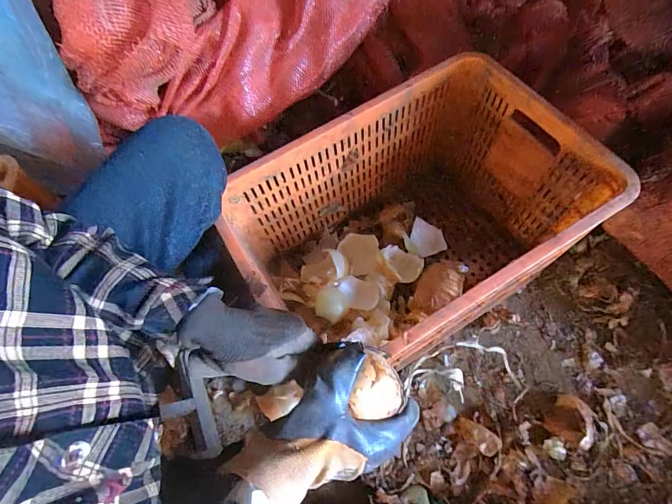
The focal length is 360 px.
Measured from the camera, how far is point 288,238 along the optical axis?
2.424ft

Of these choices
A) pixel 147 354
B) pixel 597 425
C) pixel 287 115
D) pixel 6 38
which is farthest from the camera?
pixel 287 115

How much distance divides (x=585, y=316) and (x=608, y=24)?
0.566 meters

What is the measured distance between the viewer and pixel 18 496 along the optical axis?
0.164 metres

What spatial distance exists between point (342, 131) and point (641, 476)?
2.332 ft

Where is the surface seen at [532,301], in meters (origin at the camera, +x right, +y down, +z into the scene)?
(0.371, 0.094, 0.690)

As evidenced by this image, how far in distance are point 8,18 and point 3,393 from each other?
0.533m

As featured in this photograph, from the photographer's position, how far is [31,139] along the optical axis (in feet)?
1.815

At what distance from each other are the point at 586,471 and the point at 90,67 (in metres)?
0.989

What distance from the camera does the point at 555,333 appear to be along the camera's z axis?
0.672 m

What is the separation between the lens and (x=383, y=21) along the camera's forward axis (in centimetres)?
64.6

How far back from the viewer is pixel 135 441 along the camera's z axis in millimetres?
234

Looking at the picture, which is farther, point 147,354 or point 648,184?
point 648,184

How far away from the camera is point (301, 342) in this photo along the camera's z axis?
335 mm

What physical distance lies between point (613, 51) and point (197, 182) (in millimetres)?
853

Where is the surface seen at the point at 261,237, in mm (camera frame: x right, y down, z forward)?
(-138, -27, 679)

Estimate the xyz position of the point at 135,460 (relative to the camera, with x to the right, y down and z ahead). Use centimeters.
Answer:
(-12.7, 13.2, 23.1)

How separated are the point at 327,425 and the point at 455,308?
0.212 m

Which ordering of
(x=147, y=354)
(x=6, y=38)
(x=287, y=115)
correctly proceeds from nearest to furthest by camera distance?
(x=147, y=354) → (x=6, y=38) → (x=287, y=115)

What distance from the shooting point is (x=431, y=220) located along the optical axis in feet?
2.571

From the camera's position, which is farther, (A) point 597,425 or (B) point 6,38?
(A) point 597,425

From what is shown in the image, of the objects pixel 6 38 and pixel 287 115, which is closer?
pixel 6 38

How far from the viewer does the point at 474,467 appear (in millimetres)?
601
